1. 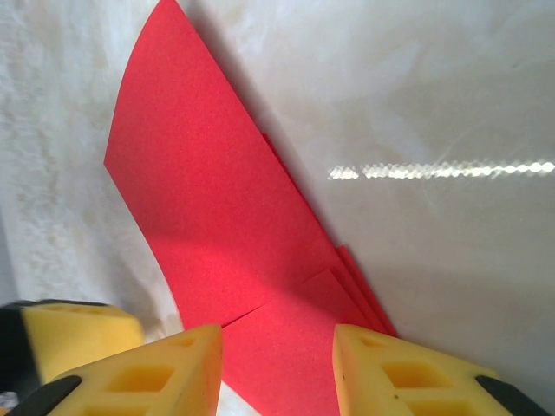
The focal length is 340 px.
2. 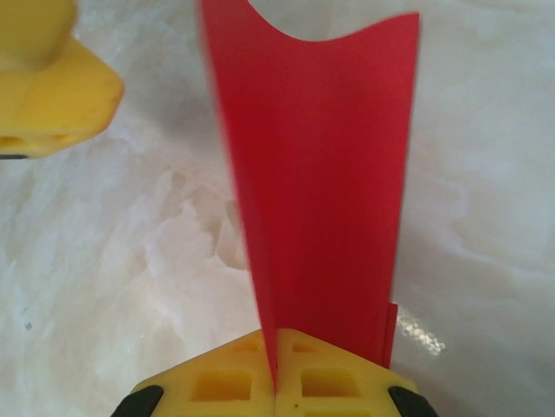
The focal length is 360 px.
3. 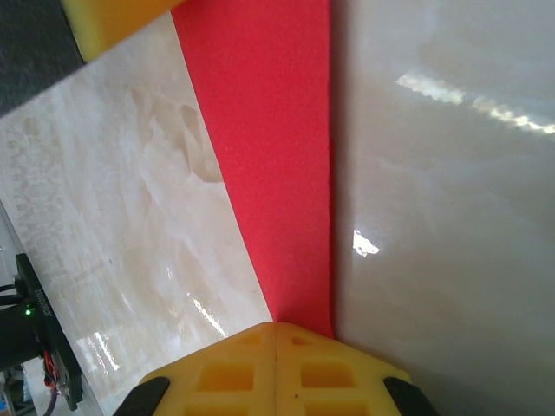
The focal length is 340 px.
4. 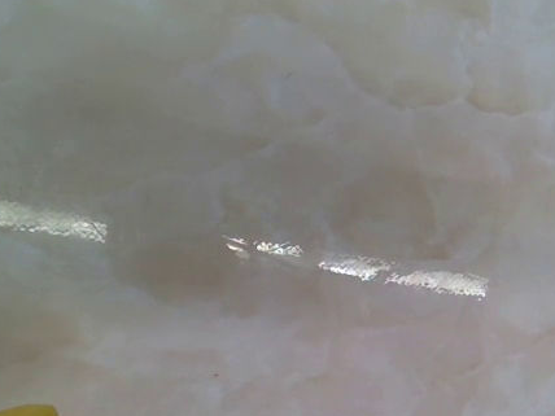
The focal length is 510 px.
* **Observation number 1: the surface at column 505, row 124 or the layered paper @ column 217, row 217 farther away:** The layered paper @ column 217, row 217
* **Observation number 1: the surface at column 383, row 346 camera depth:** 3 in
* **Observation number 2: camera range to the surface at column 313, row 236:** 4 in
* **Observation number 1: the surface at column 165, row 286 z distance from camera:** 6 in
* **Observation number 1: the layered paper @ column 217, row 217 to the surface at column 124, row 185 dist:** 3 in
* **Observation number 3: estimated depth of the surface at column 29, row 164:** 12 in
